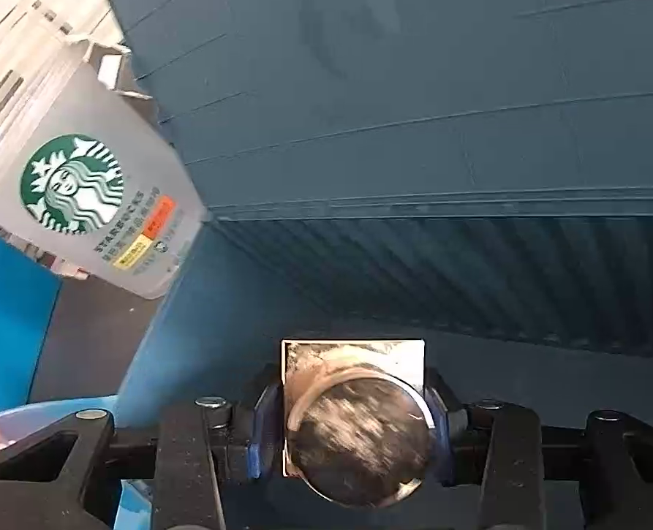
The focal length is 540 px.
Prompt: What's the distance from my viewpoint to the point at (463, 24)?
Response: Depth: 0.101 meters.

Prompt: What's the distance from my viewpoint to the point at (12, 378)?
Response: Depth: 0.504 meters.

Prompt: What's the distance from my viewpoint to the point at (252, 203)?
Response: Depth: 0.189 meters.

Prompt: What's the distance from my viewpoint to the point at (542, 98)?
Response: Depth: 0.100 meters.

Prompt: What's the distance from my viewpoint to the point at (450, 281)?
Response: Depth: 0.169 meters.

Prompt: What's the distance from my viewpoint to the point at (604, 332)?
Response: Depth: 0.156 meters.

